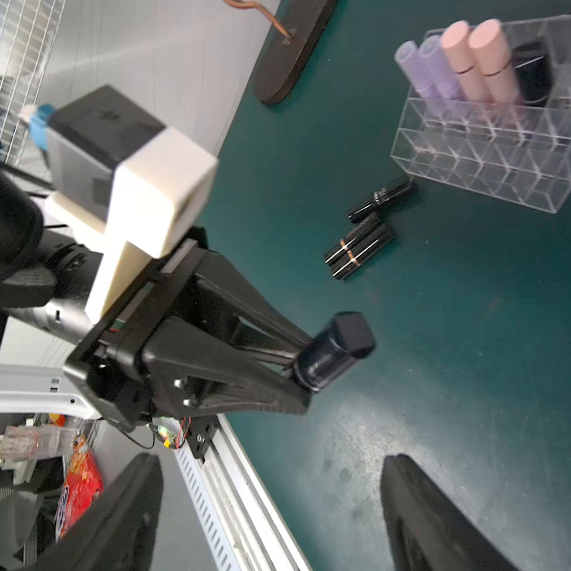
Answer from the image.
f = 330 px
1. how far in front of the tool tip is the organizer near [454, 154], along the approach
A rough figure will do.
about 29 cm
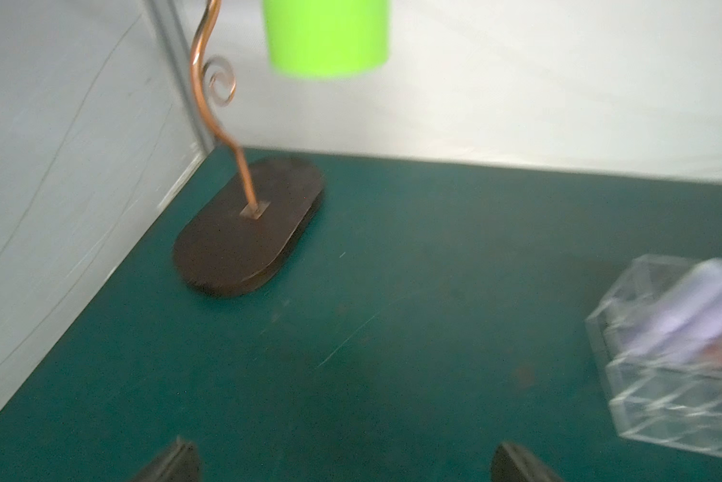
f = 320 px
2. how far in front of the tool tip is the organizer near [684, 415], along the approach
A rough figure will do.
about 10 cm
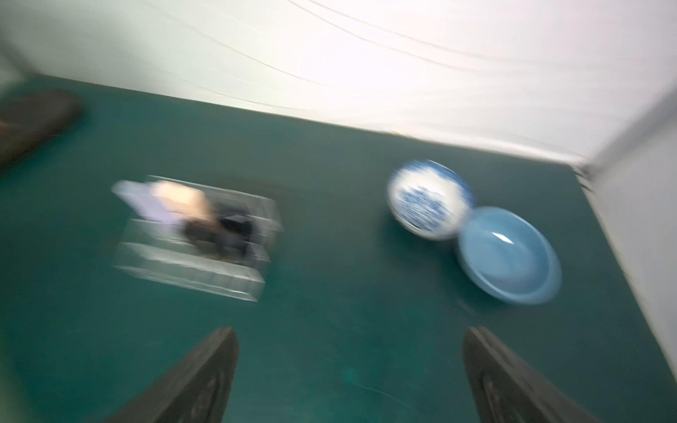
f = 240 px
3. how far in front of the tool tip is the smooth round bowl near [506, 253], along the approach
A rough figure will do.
about 21 cm
